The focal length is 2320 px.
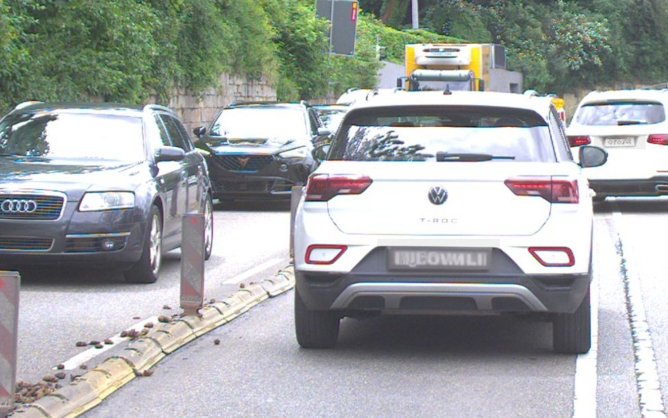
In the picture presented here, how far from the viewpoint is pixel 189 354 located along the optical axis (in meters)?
13.5

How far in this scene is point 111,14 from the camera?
115 feet

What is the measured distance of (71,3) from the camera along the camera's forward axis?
31706mm

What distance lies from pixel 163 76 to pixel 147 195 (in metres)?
23.7

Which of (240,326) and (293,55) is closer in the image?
(240,326)

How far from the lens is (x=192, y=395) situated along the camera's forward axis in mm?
11962

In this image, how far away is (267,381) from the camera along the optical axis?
12.7 meters

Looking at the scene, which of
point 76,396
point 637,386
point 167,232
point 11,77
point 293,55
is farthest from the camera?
point 293,55

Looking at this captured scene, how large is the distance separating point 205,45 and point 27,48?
54.1ft

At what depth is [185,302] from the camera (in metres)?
17.4

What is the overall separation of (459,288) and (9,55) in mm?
17294

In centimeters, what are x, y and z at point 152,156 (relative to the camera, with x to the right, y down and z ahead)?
(-159, -45, 2031)

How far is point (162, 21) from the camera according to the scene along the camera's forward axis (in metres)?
39.1

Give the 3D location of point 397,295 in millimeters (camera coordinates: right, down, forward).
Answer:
(349, 469, 12766)

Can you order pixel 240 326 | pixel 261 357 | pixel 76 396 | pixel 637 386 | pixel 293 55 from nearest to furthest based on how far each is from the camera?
pixel 76 396 < pixel 637 386 < pixel 261 357 < pixel 240 326 < pixel 293 55

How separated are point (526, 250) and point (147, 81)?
2637cm

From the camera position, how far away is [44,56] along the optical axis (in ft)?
96.7

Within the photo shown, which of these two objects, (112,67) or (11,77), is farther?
(112,67)

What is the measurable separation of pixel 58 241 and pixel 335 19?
4888 centimetres

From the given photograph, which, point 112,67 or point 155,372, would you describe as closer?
point 155,372

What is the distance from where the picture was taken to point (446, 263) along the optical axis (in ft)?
42.2

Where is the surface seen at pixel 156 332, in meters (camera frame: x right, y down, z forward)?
(-1.14, 0.79, 14.98)

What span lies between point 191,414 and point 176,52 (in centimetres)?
3163
